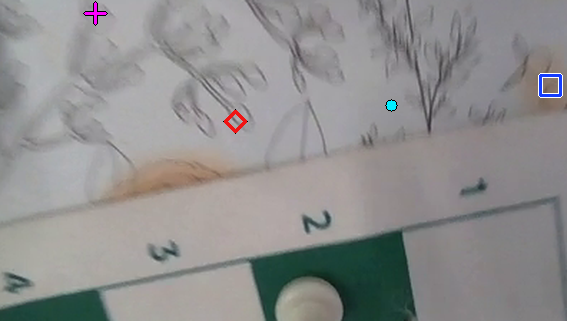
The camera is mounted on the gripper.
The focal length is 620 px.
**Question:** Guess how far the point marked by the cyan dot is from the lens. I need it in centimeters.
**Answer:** Estimated at 13.9 centimetres.

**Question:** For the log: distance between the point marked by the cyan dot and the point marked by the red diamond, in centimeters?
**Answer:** Straight line: 3.6 centimetres.

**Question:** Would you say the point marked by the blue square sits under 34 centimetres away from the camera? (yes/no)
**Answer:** Yes.

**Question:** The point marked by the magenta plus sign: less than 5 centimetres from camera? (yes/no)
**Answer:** No.

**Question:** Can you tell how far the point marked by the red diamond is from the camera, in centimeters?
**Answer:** It's about 14.0 centimetres away.

